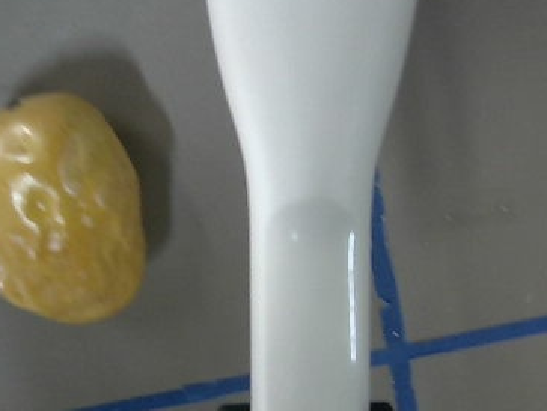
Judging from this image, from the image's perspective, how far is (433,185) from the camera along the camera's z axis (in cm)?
29.3

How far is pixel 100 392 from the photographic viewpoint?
33.5 centimetres

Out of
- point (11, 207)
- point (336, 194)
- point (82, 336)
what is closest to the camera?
point (336, 194)

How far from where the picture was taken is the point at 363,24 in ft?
0.439

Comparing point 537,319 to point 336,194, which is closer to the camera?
point 336,194

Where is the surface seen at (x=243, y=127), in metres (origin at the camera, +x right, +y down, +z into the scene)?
(-0.006, -0.016, 0.141)

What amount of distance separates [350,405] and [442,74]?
6.57 inches

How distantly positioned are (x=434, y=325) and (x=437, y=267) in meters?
0.032

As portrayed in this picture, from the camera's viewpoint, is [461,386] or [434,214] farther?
[461,386]

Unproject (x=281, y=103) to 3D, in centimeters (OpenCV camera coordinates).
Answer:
(0.1, -2.0, 13.4)

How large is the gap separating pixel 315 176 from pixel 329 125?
0.033 feet

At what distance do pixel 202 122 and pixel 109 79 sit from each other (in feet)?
0.131

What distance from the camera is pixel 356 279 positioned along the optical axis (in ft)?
0.461

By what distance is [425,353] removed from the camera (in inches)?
13.04

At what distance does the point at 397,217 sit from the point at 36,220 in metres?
0.148

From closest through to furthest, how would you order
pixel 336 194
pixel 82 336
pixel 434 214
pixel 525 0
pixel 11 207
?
pixel 336 194, pixel 11 207, pixel 525 0, pixel 434 214, pixel 82 336

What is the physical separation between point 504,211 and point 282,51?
19.5cm

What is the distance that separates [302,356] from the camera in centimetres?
13.8

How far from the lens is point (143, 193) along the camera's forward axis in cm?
29.0

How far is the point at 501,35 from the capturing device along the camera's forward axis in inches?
10.47

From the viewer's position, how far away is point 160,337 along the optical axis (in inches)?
12.69

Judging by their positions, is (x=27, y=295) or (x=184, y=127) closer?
(x=27, y=295)

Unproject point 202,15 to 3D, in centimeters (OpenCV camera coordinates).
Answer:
(-2.6, -7.1, 25.8)
